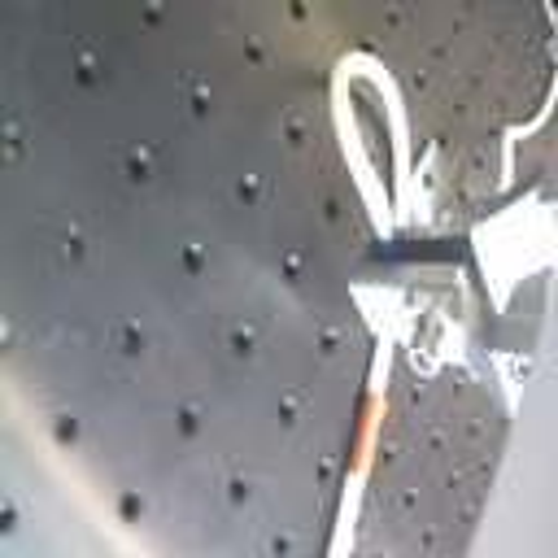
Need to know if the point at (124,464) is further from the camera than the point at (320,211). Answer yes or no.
No.
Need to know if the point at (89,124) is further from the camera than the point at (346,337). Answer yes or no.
No.
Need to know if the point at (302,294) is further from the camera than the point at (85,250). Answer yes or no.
Yes.
